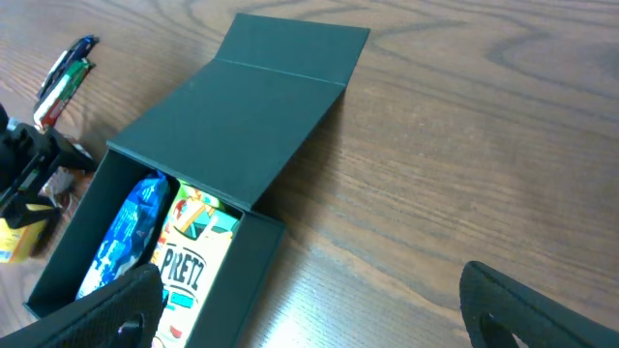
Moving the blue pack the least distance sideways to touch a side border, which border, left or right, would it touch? Left.
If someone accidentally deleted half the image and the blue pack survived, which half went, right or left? Right.
